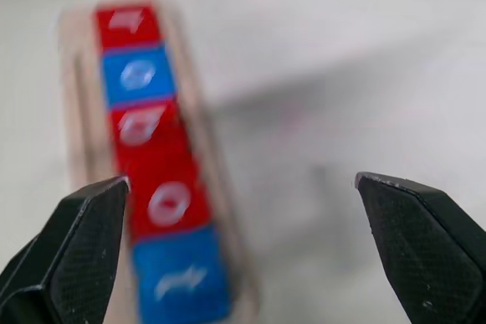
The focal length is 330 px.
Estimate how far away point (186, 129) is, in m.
0.14
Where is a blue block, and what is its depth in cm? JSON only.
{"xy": [183, 289], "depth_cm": 10.8}
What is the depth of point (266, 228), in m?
0.14
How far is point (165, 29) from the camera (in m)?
0.17
